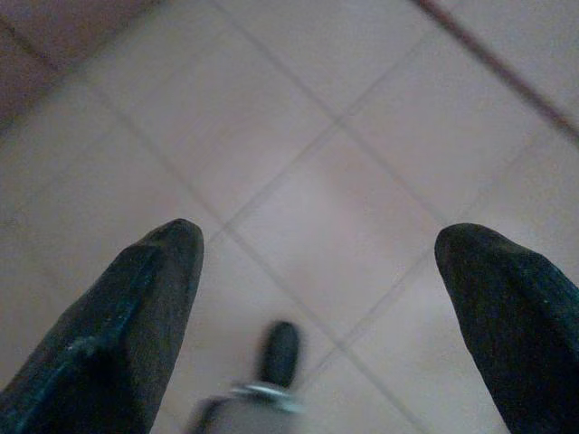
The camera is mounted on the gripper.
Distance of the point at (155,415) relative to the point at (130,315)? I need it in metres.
0.028
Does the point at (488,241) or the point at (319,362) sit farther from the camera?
point at (319,362)
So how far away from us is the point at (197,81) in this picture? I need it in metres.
0.811
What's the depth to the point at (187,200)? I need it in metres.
0.730
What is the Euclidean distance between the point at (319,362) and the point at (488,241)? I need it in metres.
0.620
